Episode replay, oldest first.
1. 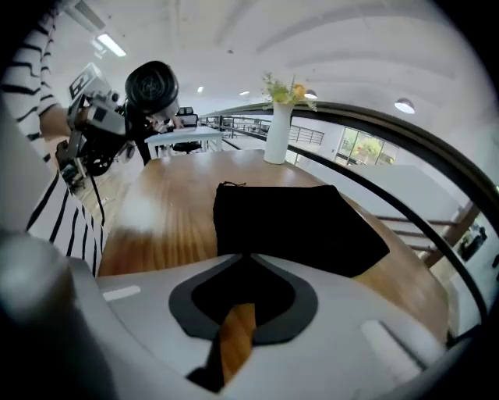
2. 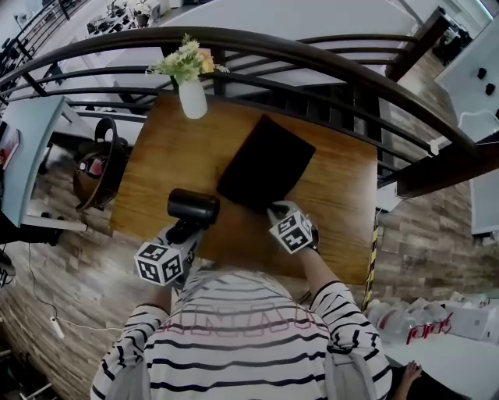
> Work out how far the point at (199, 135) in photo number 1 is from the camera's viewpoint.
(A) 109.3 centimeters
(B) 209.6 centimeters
(A)
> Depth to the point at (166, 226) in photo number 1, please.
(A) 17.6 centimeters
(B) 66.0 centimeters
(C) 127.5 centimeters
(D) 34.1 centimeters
(A)
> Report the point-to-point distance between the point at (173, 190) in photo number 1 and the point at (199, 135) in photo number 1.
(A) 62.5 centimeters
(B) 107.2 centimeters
(B)
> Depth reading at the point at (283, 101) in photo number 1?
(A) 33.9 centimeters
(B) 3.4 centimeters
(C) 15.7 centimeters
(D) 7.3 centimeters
(A)
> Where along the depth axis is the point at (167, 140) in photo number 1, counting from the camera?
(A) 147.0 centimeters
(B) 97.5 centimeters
(B)
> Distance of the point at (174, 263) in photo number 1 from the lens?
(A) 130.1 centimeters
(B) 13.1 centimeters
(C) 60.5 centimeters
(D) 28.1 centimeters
(B)
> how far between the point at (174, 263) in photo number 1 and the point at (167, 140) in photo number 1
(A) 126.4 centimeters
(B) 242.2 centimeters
(A)
